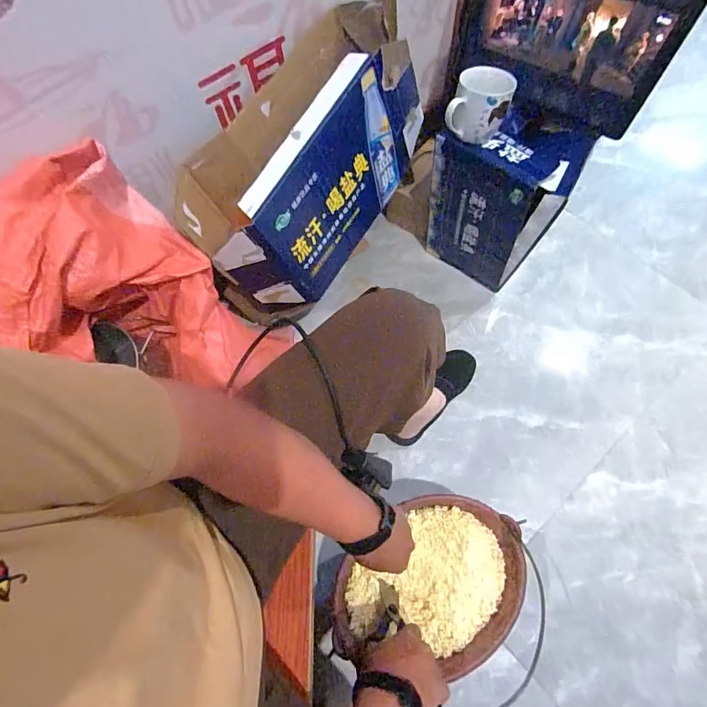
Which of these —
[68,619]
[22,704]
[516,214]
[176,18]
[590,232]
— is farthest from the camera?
[590,232]

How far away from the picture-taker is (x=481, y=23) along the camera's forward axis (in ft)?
2.24

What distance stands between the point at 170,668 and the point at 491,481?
669 millimetres

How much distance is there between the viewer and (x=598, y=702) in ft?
2.14

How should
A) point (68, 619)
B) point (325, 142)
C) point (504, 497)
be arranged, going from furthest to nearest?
point (504, 497)
point (325, 142)
point (68, 619)

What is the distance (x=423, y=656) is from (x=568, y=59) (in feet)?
2.84

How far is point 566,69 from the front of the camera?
0.65m

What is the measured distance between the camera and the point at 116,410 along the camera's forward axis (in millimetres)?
229

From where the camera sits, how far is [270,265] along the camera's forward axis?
0.66m

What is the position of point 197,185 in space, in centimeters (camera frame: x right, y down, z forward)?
(-22.2, -23.8, 58.1)

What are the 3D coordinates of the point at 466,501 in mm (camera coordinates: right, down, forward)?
(172, 226, 622)

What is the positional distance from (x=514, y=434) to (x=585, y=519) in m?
0.19

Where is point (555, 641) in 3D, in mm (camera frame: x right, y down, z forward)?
(334, 477, 677)

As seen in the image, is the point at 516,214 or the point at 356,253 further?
the point at 356,253

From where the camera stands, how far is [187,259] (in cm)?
59.1

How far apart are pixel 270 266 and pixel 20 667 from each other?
22.20 inches

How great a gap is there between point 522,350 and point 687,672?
1.930 feet

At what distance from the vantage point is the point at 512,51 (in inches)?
26.50

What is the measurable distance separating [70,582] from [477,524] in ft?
1.87

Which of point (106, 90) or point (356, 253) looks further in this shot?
point (356, 253)

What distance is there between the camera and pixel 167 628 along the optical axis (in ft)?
0.84

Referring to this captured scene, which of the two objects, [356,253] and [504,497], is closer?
[504,497]

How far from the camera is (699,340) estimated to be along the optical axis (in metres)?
0.87
